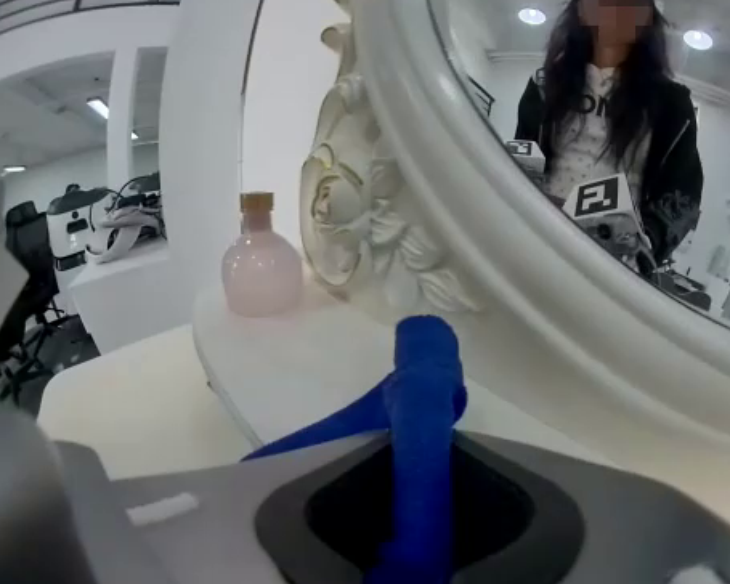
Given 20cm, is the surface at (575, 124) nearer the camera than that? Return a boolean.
true

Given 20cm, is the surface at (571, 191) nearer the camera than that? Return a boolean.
true

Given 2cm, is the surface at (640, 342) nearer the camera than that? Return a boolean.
false

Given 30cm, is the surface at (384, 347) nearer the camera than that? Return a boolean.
true

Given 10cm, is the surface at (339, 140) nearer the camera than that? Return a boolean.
false

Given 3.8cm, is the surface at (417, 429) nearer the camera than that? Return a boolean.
false

